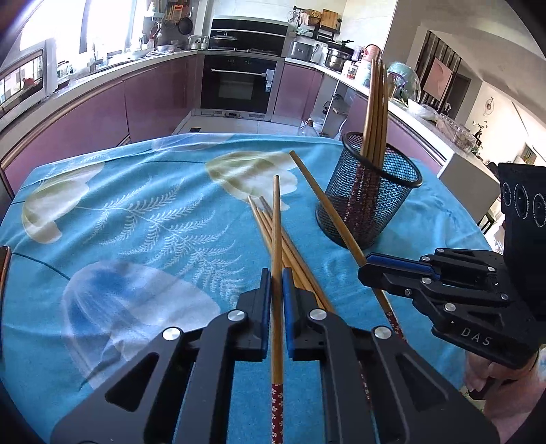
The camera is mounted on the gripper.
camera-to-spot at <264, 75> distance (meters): 1.81
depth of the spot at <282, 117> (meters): 2.21
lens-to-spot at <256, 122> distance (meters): 2.16
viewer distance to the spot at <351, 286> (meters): 0.18
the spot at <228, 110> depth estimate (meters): 2.09
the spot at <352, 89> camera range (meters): 1.16
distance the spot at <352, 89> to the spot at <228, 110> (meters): 1.45
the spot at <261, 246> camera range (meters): 0.20
